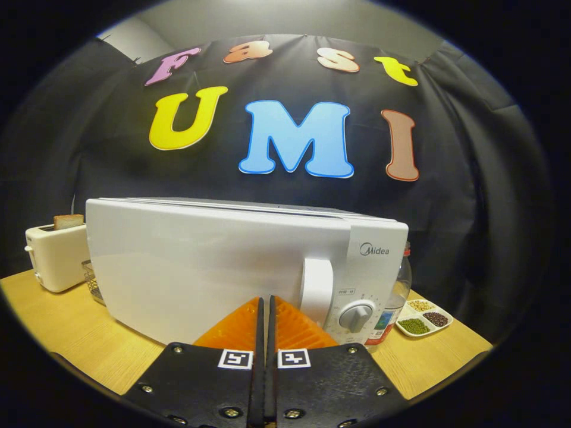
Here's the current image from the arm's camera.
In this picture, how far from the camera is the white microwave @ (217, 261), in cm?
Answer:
14.4 centimetres from the camera.
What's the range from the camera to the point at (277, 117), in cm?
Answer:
Estimated at 51.2 centimetres.
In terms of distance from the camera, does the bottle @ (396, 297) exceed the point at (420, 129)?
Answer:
no
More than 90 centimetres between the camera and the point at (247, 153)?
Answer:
no
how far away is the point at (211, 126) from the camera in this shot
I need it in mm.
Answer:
The camera is 516 millimetres from the point at (211, 126).
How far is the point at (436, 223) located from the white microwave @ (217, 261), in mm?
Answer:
Close to 685 millimetres.
